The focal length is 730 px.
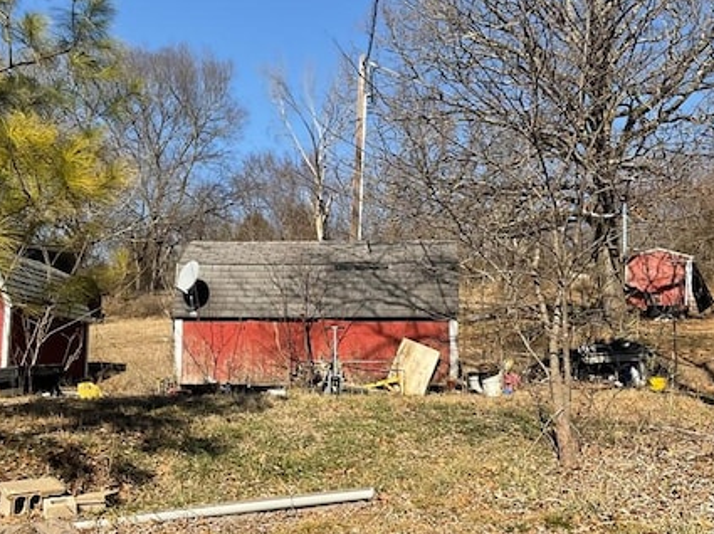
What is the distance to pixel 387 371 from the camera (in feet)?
45.8

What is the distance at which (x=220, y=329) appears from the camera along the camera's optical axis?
46.6 feet

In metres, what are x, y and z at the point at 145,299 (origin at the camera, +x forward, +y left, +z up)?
(31.21, 9.07, -1.42)

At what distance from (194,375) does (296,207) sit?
20.4m

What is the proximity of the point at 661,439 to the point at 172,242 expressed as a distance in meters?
29.1

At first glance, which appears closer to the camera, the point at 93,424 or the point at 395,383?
the point at 93,424

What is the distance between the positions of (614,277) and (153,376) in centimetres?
972

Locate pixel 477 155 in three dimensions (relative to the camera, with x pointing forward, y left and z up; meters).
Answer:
(7.30, -1.19, 1.09)

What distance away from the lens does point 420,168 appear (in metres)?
9.12

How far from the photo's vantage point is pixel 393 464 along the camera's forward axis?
6.55 metres

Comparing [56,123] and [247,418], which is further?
[247,418]

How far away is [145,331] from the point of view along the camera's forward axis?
25.4 m

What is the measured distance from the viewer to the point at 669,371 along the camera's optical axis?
1357 centimetres

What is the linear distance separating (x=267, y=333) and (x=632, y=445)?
9.14 meters

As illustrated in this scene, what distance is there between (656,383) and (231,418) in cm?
758

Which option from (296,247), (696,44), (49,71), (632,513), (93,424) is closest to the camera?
(632,513)

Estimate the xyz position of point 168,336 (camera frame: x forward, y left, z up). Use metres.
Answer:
(22.66, 5.87, -2.18)

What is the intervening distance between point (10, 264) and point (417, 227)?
7.89 meters

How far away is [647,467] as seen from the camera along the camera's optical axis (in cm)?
535

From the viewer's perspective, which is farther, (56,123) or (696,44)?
(696,44)

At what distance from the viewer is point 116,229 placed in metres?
6.34

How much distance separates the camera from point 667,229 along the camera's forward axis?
10.8 metres

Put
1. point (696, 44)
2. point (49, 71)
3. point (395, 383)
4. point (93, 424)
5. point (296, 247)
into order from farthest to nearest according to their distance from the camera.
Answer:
1. point (296, 247)
2. point (395, 383)
3. point (696, 44)
4. point (93, 424)
5. point (49, 71)
